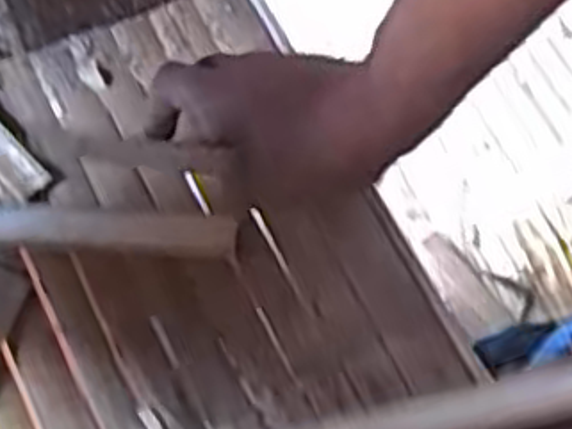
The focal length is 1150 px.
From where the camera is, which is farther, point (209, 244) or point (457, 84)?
point (209, 244)

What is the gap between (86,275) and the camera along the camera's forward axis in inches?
23.51

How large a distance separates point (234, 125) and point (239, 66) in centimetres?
3.1

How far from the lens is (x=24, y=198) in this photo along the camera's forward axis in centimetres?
61.1

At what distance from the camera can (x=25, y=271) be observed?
23.34 inches

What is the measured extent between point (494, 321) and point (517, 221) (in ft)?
0.348

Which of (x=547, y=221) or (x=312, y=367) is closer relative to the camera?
(x=312, y=367)

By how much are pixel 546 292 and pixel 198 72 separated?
23.75 inches

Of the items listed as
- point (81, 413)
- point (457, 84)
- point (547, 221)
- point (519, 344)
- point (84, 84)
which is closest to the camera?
point (457, 84)

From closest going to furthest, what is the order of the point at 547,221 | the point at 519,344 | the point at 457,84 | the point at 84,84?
1. the point at 457,84
2. the point at 84,84
3. the point at 519,344
4. the point at 547,221

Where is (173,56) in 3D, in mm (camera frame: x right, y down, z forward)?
(-63, -90, 649)

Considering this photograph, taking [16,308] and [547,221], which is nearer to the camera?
[16,308]

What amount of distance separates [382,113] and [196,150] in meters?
0.125

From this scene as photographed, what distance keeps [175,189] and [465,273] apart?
0.526 meters

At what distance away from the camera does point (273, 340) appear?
0.582 metres

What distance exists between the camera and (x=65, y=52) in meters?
0.648

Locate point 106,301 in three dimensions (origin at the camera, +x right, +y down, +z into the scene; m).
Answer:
(-0.093, 0.045, 0.592)

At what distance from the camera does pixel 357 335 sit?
1.914 feet

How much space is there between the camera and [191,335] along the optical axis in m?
0.584

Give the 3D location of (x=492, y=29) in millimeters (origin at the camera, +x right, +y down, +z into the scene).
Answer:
(76, -68, 436)

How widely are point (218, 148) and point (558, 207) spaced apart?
616 millimetres

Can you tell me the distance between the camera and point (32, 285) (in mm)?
590

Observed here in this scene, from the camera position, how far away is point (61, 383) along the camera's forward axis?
0.572 meters
